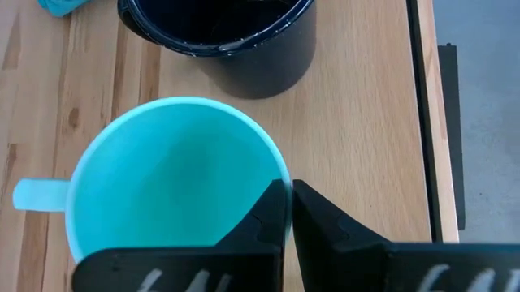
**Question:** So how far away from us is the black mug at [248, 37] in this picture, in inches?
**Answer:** Roughly 4.4 inches.

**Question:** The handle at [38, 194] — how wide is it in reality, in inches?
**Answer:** Roughly 0.5 inches.

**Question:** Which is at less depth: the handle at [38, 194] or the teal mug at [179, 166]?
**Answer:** The handle.

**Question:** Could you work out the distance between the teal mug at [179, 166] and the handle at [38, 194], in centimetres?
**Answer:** Roughly 5.8 centimetres.

